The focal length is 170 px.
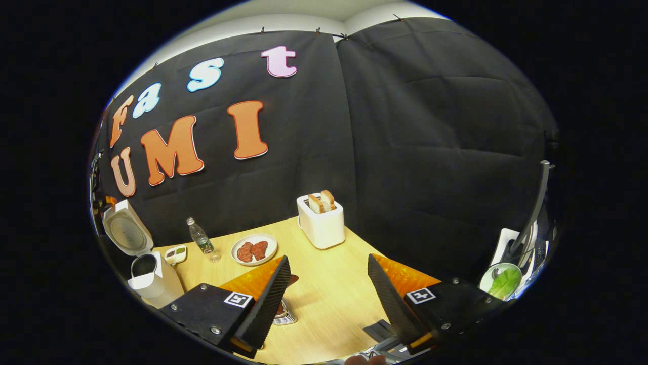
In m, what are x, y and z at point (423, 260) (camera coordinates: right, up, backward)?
(0.489, -0.416, -0.611)

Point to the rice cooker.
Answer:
(152, 284)

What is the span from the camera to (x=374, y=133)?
71.5 cm

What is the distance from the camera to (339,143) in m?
0.831

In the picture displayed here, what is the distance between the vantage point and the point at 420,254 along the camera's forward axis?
62.6 cm

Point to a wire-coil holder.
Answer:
(284, 317)

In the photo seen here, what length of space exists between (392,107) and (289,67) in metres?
0.556

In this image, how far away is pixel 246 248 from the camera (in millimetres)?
533

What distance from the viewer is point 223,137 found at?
574mm

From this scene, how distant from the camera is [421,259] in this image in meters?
0.622

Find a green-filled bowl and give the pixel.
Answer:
(501, 281)

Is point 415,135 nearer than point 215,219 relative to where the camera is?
Yes

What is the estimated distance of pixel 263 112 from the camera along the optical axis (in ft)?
2.034

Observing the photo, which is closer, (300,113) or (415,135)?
(415,135)

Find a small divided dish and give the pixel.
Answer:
(176, 252)

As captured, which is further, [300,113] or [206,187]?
[300,113]

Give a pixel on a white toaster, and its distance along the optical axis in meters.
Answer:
[321, 223], 0.474 meters

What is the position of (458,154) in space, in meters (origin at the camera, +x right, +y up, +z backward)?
(0.487, 0.133, -0.426)

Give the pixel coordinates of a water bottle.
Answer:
(201, 238)

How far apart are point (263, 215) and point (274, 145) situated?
1.294 ft

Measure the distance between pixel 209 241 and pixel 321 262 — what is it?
426mm

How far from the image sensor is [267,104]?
0.615 meters

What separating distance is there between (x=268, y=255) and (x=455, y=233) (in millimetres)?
746
